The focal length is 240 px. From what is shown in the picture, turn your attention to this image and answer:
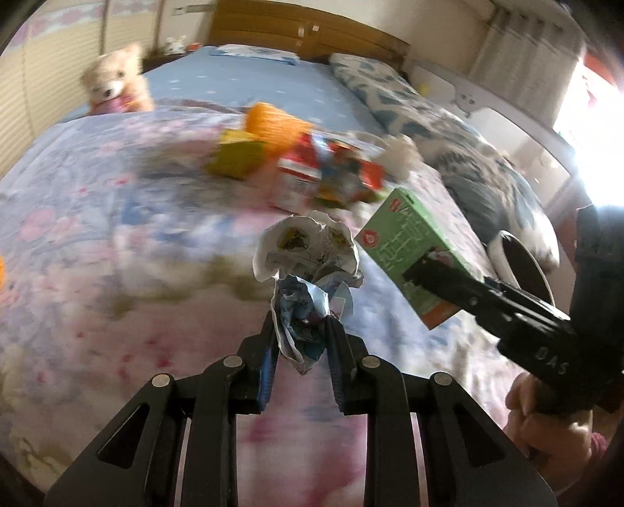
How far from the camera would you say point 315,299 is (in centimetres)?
9.9

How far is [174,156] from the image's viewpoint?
245mm

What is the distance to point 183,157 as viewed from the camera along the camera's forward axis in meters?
0.247

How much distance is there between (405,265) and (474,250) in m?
0.237

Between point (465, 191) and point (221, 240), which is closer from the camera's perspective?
point (221, 240)

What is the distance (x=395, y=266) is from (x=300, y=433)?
11.9 cm

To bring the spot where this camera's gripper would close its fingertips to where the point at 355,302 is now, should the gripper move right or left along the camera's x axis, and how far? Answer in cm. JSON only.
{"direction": "right", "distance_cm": 4.2}

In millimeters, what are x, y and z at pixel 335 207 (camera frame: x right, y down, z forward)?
(36, -51, 247)

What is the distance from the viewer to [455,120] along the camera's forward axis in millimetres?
843

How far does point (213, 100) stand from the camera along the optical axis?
23.13 inches

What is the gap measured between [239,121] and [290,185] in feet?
0.739

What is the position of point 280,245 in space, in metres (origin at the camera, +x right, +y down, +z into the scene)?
(-0.010, -0.005, 0.117)

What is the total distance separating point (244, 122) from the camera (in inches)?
10.16

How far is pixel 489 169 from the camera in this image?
0.450 meters

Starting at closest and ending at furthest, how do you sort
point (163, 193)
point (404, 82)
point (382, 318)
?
point (382, 318)
point (163, 193)
point (404, 82)

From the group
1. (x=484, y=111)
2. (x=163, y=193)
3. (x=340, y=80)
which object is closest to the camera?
(x=163, y=193)

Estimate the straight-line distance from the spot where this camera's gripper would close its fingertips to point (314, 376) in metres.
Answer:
0.043

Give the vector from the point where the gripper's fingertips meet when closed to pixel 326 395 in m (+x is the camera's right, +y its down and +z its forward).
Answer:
(0.016, 0.052, 0.002)

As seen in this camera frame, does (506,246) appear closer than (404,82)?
Yes

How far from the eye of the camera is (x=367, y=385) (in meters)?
0.070

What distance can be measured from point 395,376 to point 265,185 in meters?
0.222

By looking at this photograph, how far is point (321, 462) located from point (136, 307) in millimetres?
154

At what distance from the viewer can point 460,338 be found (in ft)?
0.600

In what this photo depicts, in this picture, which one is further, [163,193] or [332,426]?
[163,193]

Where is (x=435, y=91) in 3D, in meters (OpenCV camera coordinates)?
(0.999, -1.219, 1.268)

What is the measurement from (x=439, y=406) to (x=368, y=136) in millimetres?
568

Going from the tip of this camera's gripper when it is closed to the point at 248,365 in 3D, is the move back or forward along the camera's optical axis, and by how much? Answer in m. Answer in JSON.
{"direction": "back", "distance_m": 0.052}
